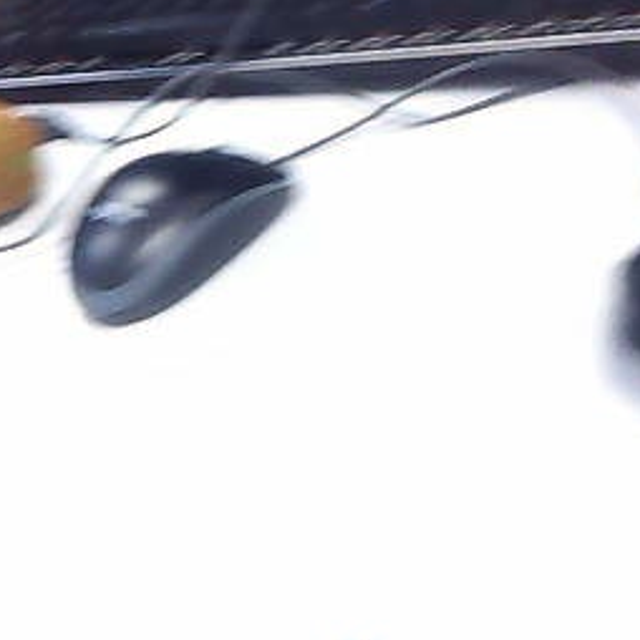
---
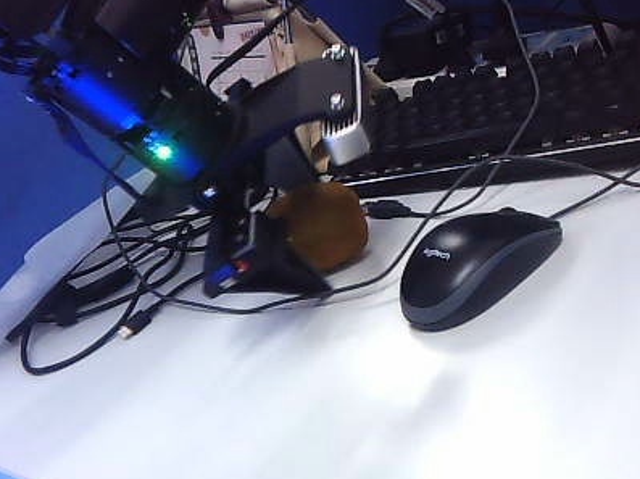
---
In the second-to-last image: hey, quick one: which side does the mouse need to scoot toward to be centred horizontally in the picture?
right

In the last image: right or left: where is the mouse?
right

